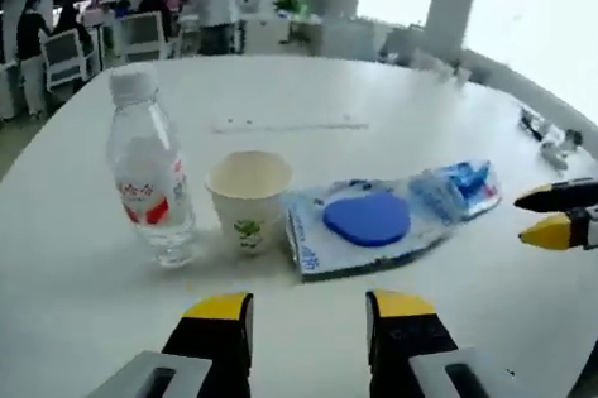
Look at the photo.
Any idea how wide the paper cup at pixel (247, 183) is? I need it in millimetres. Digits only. 58
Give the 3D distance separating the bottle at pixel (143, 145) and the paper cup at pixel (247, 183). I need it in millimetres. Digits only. 114
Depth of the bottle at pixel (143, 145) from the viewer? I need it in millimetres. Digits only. 156
